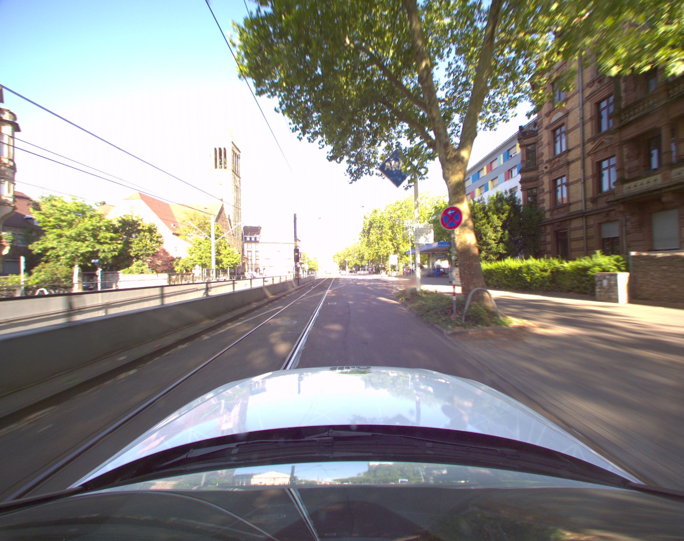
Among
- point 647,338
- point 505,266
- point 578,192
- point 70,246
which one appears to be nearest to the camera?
point 647,338

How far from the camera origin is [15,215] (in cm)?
2510

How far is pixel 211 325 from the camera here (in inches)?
279

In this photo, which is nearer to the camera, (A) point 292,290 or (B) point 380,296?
(B) point 380,296

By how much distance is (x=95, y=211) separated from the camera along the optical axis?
21.0 m

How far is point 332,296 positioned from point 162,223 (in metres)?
59.9

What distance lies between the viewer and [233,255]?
50456 millimetres

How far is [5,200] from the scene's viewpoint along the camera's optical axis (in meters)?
23.7

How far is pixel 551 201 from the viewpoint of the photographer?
1853 cm

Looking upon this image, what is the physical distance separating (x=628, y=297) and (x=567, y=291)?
7.80ft

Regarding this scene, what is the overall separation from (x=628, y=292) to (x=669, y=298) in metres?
0.98

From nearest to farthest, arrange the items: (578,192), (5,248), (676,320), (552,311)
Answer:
(676,320), (552,311), (578,192), (5,248)

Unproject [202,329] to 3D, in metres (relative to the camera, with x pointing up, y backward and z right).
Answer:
(-1.49, -6.42, -3.61)

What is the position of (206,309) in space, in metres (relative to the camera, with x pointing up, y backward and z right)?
(-1.16, -7.41, -4.06)

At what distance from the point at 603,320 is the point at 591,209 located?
13.5 meters

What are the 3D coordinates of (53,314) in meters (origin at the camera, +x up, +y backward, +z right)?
(-1.86, -10.60, -12.14)

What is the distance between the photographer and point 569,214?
55.3 feet

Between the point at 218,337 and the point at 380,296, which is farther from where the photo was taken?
the point at 380,296

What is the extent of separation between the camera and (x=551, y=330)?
5.62 meters

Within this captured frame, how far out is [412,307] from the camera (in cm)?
957

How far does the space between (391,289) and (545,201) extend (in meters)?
13.1

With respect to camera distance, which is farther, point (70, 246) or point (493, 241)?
point (70, 246)

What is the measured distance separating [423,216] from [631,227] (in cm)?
5294
